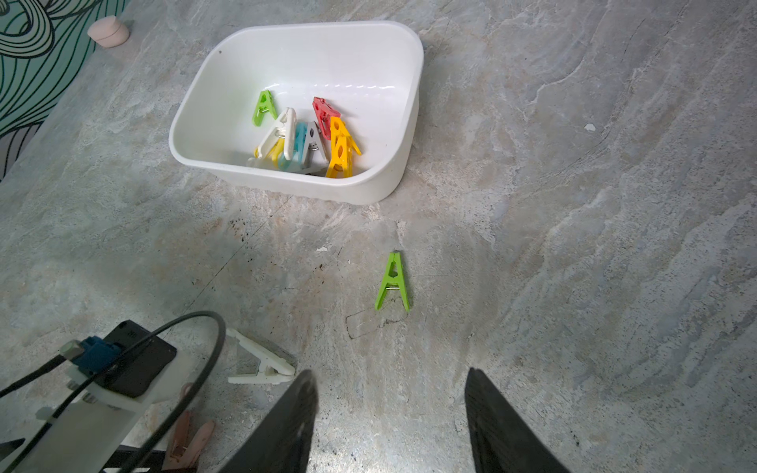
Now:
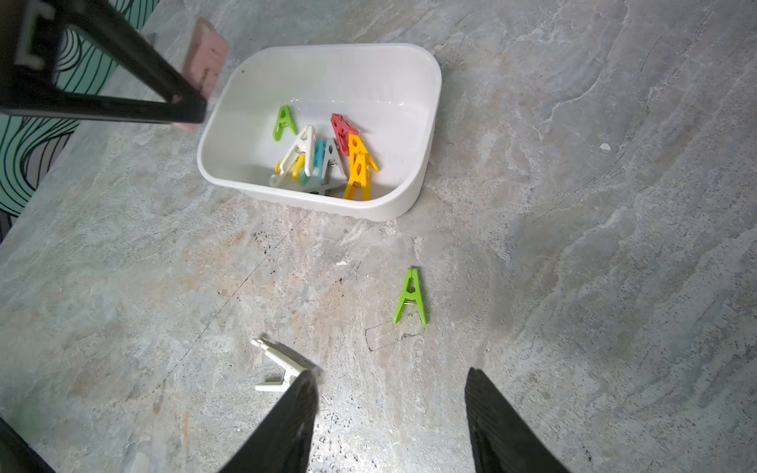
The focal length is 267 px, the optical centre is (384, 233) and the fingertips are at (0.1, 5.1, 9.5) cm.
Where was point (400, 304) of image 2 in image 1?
[382, 289]
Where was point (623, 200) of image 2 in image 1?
[609, 179]
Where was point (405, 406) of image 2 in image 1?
[386, 395]
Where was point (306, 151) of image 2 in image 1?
[285, 134]
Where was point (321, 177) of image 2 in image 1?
[301, 161]
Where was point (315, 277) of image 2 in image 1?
[294, 264]
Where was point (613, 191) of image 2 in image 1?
[599, 171]
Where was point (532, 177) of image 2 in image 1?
[517, 158]
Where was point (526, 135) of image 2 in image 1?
[511, 117]
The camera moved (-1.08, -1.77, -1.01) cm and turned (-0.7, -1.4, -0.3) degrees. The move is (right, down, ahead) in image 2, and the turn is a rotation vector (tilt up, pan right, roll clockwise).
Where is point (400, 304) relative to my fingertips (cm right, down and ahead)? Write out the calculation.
In image 1: (382, 289)
Lens distortion: small, but non-square pixels can throw off triangulation
Depth ≈ 24.1 cm
Right of the camera ≈ 1.4 cm
Down from the camera ≈ 5.9 cm
Offset = (right, down, depth) - fingertips = (1.4, 5.9, 24.1) - (0.1, 5.1, 9.5) = (1.3, 0.8, 14.6) cm
Between the fingers? no
